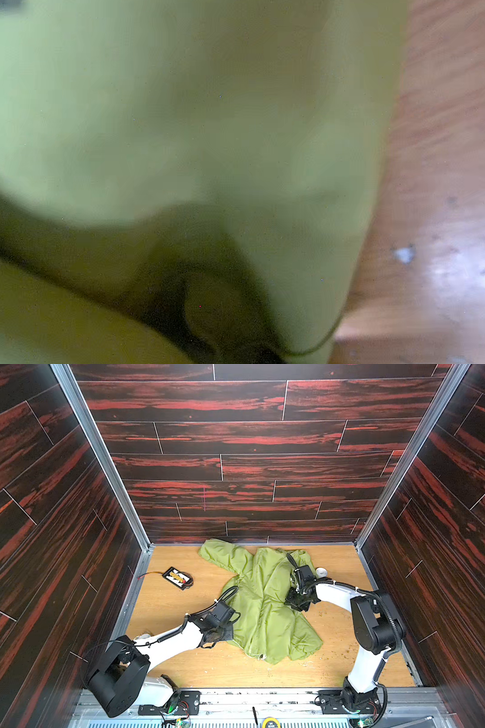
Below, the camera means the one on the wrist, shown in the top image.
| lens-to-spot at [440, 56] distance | 0.06 m |
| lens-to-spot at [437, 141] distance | 0.07 m |
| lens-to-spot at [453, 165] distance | 0.07 m |
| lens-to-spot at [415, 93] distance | 0.07 m |
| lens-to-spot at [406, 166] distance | 0.07 m |
